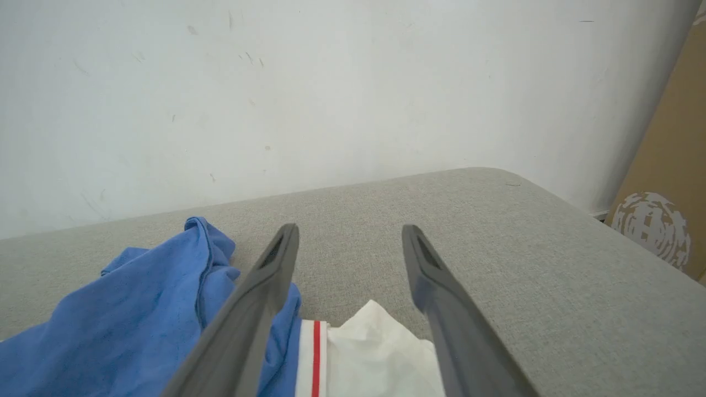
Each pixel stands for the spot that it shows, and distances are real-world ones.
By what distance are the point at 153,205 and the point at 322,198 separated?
0.407 meters

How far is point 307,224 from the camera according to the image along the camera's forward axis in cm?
34.3

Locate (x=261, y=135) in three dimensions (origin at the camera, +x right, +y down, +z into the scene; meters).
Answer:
(-0.172, -0.120, 0.533)

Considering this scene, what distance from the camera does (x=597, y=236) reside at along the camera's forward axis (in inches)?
11.49

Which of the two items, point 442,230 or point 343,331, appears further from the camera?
point 442,230

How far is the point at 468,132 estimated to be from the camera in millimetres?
589

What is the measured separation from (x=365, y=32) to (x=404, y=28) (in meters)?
0.069

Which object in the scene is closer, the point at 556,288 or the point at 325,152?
the point at 556,288

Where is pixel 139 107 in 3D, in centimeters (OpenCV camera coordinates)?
(-37.3, -16.1, 47.7)

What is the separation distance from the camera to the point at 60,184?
1.710 feet

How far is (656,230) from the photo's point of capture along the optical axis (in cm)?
60.9

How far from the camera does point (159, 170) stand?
0.538 metres

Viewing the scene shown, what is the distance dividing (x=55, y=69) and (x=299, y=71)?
1.323 ft

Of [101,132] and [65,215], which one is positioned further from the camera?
[65,215]

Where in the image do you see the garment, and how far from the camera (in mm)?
[137,309], 199 mm

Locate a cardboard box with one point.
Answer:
(662, 192)

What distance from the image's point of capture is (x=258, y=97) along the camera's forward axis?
498 millimetres

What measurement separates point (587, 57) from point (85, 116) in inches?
38.06

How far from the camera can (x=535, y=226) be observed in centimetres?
31.5
